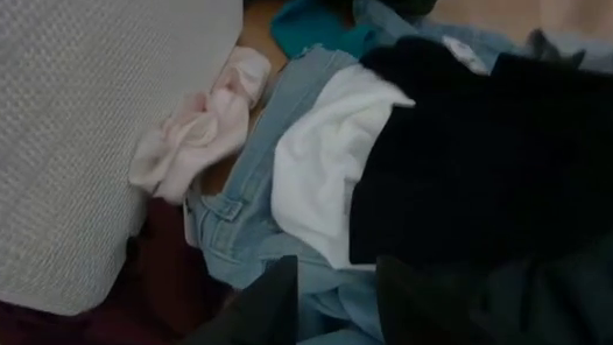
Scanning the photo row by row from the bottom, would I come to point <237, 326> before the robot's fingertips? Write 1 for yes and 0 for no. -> 1
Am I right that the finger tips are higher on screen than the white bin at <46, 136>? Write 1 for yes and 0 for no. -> 0
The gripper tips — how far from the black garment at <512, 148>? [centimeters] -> 14.5 cm
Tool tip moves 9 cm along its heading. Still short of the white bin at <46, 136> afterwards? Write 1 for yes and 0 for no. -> 0
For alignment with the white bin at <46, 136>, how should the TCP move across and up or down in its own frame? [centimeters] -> 12.4 cm to the left; 3.0 cm up
